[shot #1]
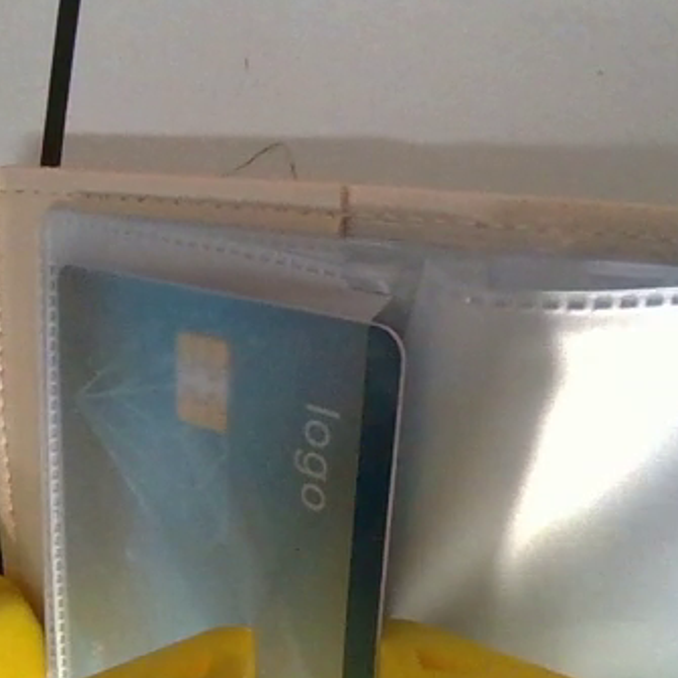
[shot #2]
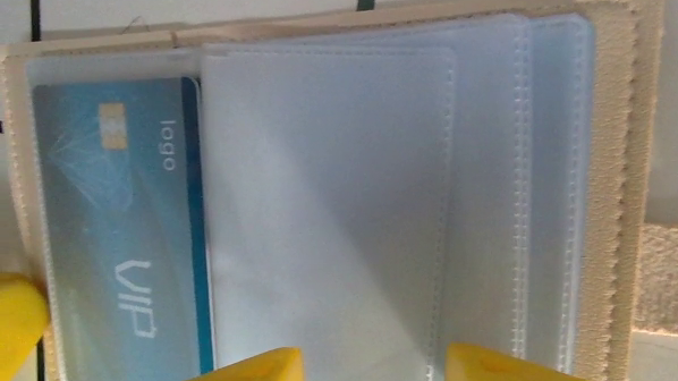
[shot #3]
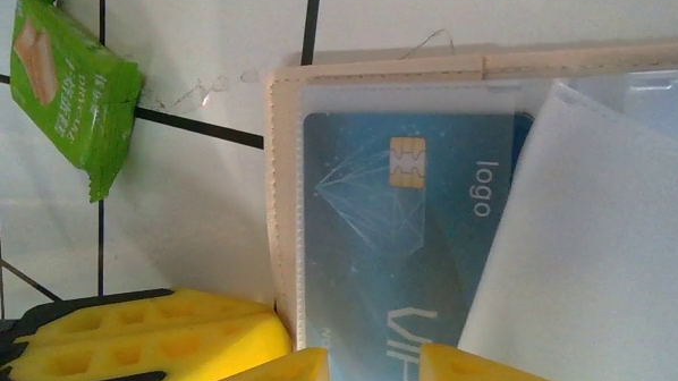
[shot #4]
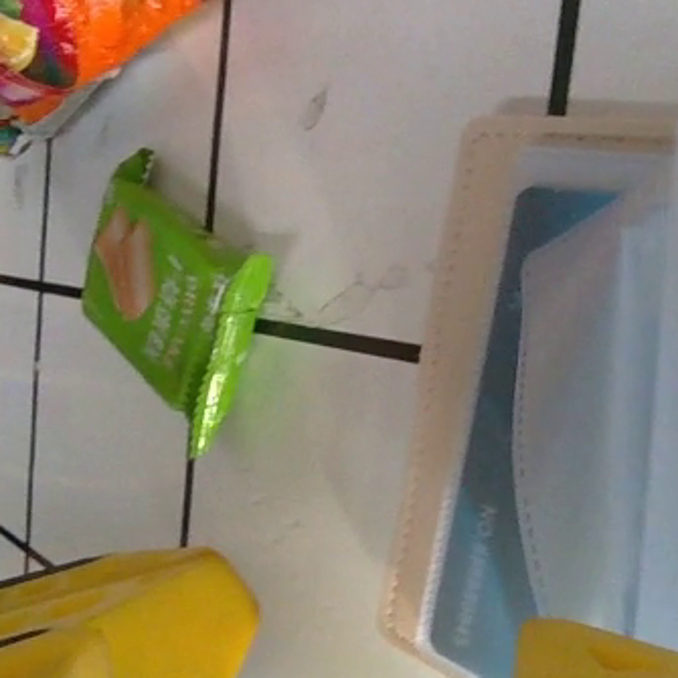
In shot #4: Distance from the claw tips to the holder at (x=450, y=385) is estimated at 0.08 m.
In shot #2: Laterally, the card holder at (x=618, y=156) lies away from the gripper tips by 0.05 m right.
